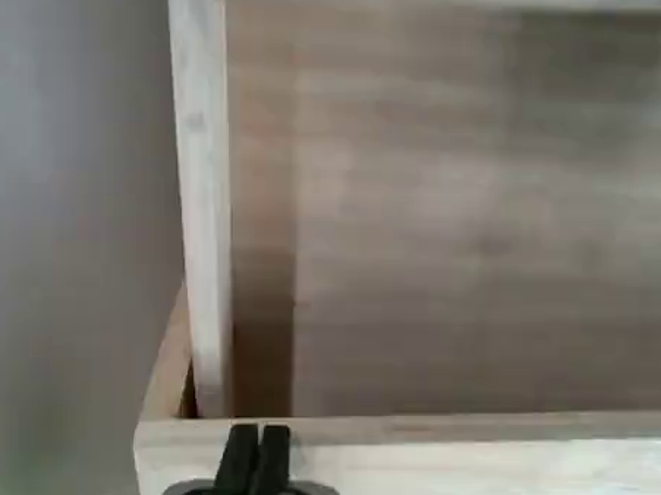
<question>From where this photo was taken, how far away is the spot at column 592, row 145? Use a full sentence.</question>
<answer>The depth of the spot at column 592, row 145 is 22.2 centimetres.</answer>
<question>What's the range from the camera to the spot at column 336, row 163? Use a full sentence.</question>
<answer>The spot at column 336, row 163 has a depth from the camera of 21.3 centimetres.</answer>
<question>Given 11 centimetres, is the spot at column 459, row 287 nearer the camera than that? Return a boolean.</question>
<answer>False</answer>
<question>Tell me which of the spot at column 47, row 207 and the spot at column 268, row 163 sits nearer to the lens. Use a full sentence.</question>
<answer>Comparing the spot at column 47, row 207 and the spot at column 268, row 163, the smaller distance from the camera belongs to the spot at column 268, row 163.</answer>
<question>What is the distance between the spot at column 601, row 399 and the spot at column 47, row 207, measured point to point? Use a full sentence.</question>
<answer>The segment joining the spot at column 601, row 399 and the spot at column 47, row 207 has a length of 31.3 centimetres.</answer>
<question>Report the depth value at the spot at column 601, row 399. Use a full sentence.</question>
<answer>The spot at column 601, row 399 lies at roughly 25.3 centimetres from the camera.</answer>
